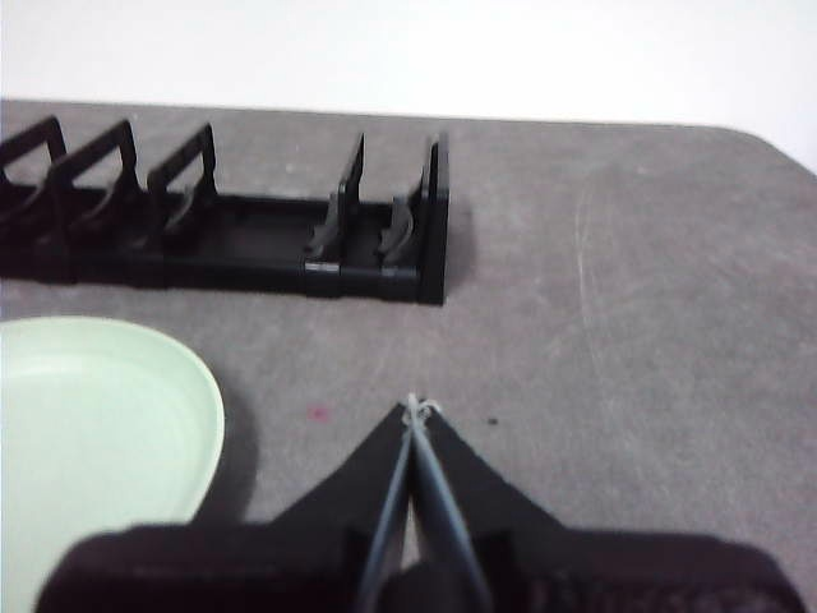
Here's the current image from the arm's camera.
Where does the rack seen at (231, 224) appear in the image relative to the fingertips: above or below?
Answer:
above
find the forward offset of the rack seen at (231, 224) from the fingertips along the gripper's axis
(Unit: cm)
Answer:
33.7
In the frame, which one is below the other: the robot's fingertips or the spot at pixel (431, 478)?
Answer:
the spot at pixel (431, 478)
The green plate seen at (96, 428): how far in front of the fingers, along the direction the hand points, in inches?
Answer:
4.9
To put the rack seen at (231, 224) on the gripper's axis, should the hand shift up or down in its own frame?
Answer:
down
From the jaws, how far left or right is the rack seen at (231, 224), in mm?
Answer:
left: 148
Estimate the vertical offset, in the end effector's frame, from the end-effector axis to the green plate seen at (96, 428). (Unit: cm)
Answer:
down: 8.4
